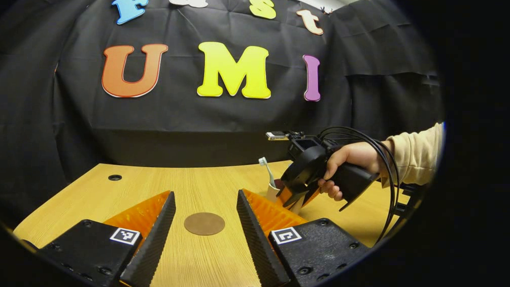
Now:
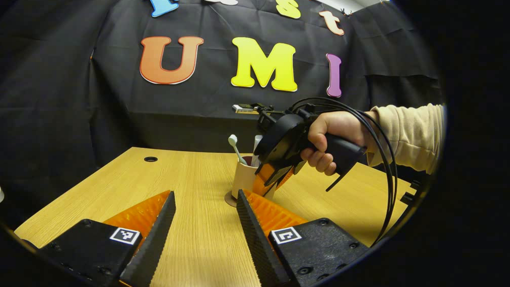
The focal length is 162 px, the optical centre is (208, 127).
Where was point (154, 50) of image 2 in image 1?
[116, 60]
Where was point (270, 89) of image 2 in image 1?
[240, 97]
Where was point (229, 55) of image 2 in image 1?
[195, 62]
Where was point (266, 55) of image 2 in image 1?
[236, 60]
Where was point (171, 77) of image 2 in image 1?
[133, 89]
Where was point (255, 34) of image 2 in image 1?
[224, 38]
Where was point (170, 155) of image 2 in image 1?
[137, 172]
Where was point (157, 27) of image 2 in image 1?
[120, 35]
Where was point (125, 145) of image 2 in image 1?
[91, 162]
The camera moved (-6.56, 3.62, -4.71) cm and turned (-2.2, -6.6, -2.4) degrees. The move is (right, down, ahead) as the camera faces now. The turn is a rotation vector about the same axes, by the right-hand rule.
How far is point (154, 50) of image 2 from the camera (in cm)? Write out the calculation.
In image 1: (116, 60)
Lens distortion: too large to triangulate
Depth by eye ≈ 63.0 cm
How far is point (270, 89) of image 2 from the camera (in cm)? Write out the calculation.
In image 1: (240, 97)
Lens distortion: too large to triangulate
Depth by eye ≈ 69.3 cm
